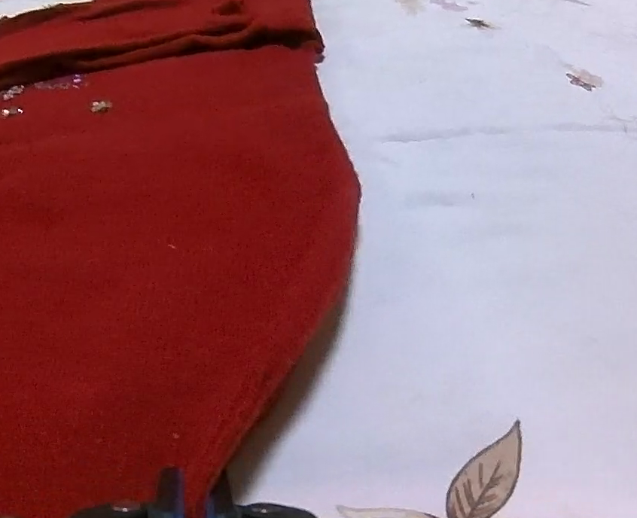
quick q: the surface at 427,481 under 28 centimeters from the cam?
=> Yep
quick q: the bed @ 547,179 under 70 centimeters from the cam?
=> Yep
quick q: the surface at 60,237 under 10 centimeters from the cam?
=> Nope
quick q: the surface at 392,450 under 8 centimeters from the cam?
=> Nope
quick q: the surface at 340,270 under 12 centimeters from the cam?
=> Nope
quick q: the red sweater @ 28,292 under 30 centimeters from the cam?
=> Yep
